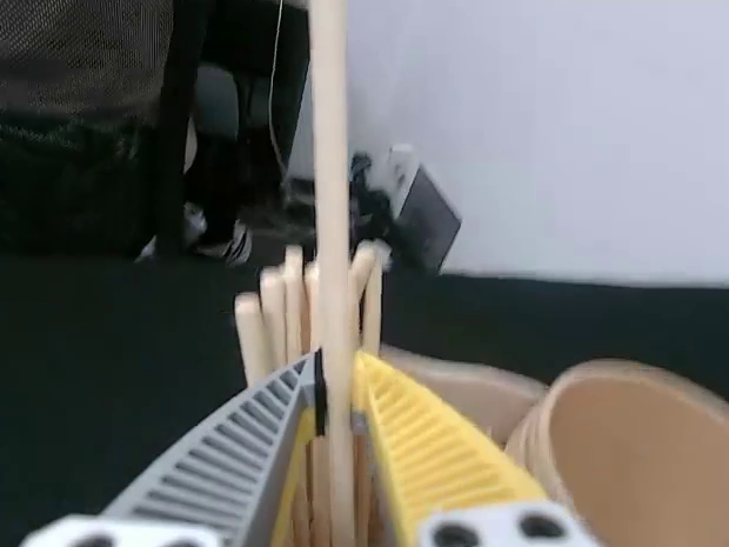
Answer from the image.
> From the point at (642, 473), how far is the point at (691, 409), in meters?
Close to 0.029m.
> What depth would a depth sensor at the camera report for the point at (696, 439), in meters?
It's roughly 0.160m from the lens.
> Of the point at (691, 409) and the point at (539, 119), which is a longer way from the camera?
Looks like the point at (539, 119).
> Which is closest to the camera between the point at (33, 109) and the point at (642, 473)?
The point at (642, 473), I think.
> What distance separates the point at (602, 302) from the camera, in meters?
Approximately 0.529m.
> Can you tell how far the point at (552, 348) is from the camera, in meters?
Looks like 0.453m.
